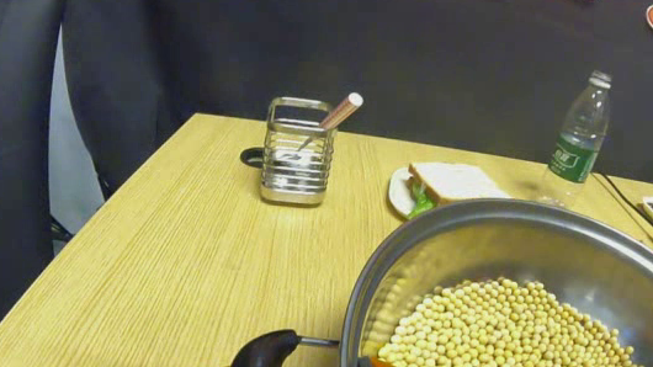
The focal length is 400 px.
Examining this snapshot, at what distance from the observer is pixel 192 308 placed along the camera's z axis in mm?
261

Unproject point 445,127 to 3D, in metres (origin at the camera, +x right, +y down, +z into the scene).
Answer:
(0.220, -0.116, 0.696)

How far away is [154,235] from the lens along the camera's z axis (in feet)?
1.055

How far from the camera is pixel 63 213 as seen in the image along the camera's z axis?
0.724 m

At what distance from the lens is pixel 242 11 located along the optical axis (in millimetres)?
622

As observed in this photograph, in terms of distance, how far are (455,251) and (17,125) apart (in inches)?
26.06

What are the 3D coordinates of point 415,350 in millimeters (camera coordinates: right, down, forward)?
(46, 95, 178)

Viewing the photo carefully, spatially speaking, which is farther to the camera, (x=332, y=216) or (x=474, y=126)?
(x=474, y=126)

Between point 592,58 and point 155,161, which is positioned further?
point 592,58

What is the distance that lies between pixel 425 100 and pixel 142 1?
570mm

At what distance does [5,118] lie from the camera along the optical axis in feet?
1.552

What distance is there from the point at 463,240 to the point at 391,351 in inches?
3.30

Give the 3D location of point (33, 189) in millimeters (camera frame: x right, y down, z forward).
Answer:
(-512, 14, 554)

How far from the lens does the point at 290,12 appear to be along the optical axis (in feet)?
2.027

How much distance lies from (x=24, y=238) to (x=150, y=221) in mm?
444

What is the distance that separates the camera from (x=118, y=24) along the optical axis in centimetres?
59.7

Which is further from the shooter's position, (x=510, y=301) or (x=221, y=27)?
(x=221, y=27)

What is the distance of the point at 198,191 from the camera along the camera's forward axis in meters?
0.398

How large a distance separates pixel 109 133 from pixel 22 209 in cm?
23.9

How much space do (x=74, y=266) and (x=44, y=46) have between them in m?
0.486

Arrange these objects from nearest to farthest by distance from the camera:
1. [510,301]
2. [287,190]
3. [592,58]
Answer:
[510,301]
[287,190]
[592,58]

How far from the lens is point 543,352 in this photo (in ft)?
0.594

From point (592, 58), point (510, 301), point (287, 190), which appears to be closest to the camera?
point (510, 301)
